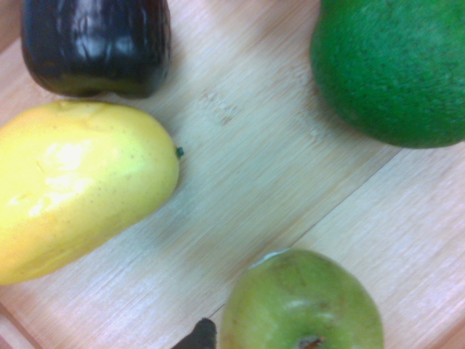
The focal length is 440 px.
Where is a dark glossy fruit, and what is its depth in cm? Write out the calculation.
Pixel: (94, 43)
Endpoints: (22, 49), (170, 49)
Size in the image = 170 - 22 = 148 px
Actual size: about 5.8 cm
Distance from the camera = focal length * actual size / size in the image = 440 * 5.8 / 148 = 17.2 cm
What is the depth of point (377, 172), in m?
0.233
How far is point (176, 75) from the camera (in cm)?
22.6
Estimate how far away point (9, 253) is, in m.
0.172
